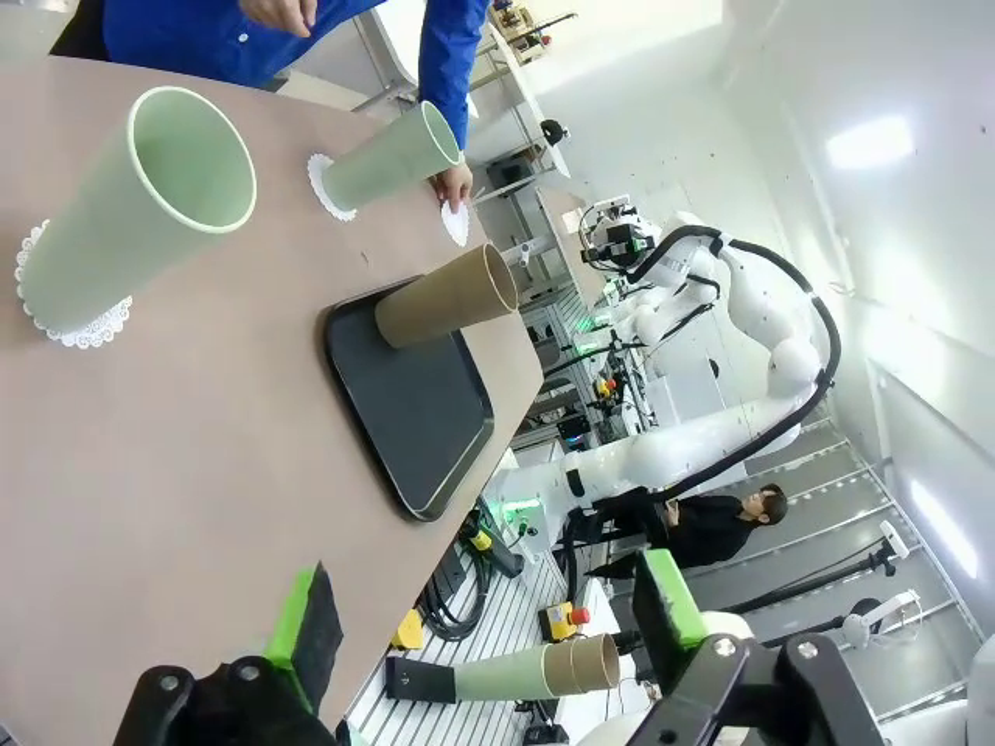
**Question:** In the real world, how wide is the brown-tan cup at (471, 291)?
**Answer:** Best guess: 7.0 centimeters.

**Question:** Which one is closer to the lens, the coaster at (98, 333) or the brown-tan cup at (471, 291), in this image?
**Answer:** The coaster is the nearer one.

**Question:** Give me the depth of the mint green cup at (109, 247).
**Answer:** Around 22.2 centimeters.

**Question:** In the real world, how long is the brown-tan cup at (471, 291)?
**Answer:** Around 16.6 centimeters long.

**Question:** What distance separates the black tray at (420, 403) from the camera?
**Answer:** The depth is 69.3 centimeters.

